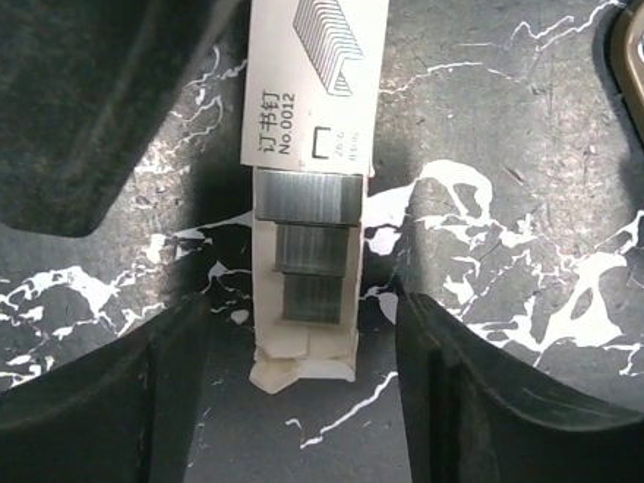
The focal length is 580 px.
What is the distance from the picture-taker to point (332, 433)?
165 mm

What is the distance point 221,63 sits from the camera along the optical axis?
0.139m

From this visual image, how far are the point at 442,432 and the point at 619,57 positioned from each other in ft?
0.332

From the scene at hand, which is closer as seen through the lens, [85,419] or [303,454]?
[85,419]

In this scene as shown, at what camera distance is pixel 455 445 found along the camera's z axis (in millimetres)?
90

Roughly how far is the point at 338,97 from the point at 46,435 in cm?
8.6

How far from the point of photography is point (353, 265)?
0.452 ft

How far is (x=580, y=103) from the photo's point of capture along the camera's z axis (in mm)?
146

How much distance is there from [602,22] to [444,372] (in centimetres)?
10.2

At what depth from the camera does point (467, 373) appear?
3.47 inches

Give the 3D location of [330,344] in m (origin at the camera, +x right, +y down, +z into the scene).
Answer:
(0.002, 0.026, 0.145)

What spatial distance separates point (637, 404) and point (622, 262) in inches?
1.77

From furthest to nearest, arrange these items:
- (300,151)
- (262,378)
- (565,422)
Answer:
(262,378)
(300,151)
(565,422)

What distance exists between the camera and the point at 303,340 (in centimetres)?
14.5

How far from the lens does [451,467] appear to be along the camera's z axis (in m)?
0.092

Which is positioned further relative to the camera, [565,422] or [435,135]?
[435,135]

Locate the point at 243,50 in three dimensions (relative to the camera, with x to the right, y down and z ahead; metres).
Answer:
(-0.019, -0.046, 0.139)

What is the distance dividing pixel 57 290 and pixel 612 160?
0.150 meters

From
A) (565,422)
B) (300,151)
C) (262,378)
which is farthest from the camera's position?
(262,378)

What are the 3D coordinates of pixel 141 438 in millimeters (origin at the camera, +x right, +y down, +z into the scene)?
(-30, 33, 96)

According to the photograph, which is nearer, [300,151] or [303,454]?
[300,151]

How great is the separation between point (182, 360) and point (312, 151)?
53mm

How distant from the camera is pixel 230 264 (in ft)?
0.498
